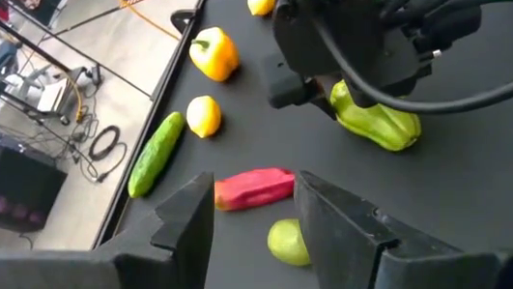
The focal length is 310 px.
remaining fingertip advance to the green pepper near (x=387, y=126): 21.1 centimetres
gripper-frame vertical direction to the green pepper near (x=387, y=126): down
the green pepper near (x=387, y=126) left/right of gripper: right
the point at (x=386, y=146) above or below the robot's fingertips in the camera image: above
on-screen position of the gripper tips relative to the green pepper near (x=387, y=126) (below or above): below
